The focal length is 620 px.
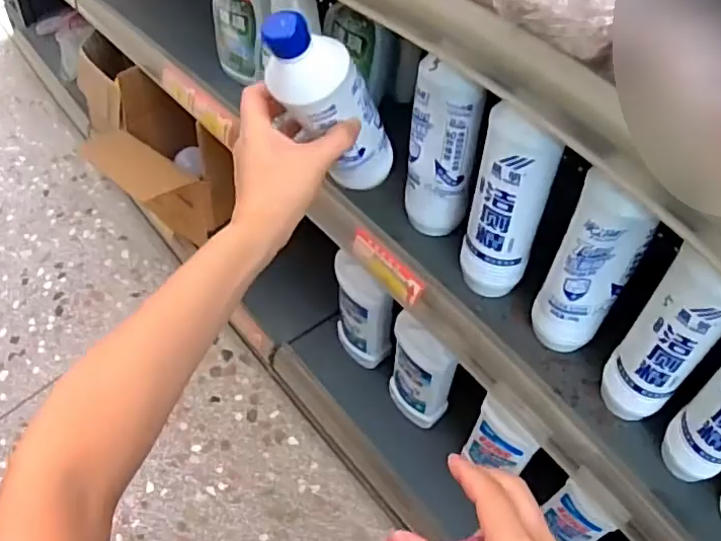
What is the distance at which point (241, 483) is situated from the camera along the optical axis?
35.73 inches

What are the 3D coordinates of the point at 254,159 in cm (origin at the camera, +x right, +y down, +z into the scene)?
(-7.7, -8.3, 44.8)

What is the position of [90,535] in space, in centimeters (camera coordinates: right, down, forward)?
(-14.4, 13.2, 28.3)

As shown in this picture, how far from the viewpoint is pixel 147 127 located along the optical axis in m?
0.954

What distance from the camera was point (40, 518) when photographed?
10.57 inches

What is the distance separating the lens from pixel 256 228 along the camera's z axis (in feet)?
1.413

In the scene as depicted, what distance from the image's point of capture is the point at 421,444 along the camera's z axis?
843mm

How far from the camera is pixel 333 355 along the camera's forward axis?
0.915 meters

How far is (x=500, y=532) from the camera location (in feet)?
0.985

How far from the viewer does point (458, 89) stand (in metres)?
0.491

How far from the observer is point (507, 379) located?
52.4cm

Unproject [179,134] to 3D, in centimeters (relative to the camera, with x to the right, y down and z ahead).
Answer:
(-28.6, -22.8, 95.9)
